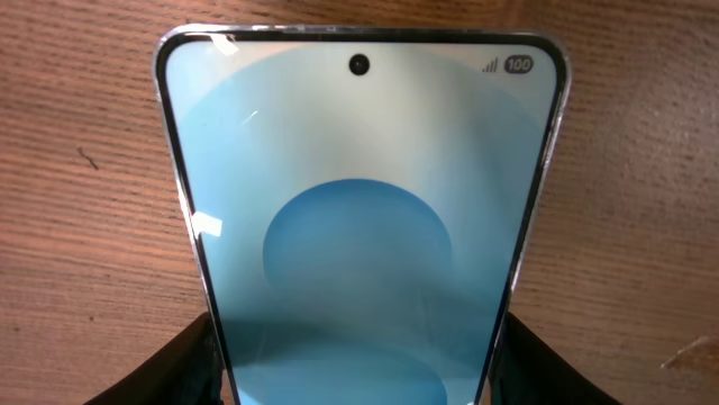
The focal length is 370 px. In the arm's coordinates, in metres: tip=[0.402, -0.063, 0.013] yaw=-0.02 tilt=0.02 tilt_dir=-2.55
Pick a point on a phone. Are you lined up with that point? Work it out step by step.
Phone: at (361, 138)
Where the gripper would land: (356, 332)
Error right in the picture ≈ 0.001 m
Error up in the picture ≈ 0.054 m
Picture right, in the arm's axes = (cos(yaw), sin(yaw)) = (cos(-0.02), sin(-0.02)) = (1.000, -0.020)
Picture up, in the arm's axes = (-sin(yaw), cos(yaw)) = (0.020, 1.000)
Move = error right × picture right + error up × picture up = 0.001 × (1.000, -0.020) + 0.054 × (0.020, 1.000) = (0.002, 0.054) m
Target = tip + move = (0.402, -0.063) + (0.002, 0.054) = (0.404, -0.009) m
Distance to move = √(0.002² + 0.054²) = 0.054 m
Lined up (within 0.02 m)? 0.054 ≥ 0.02, so no
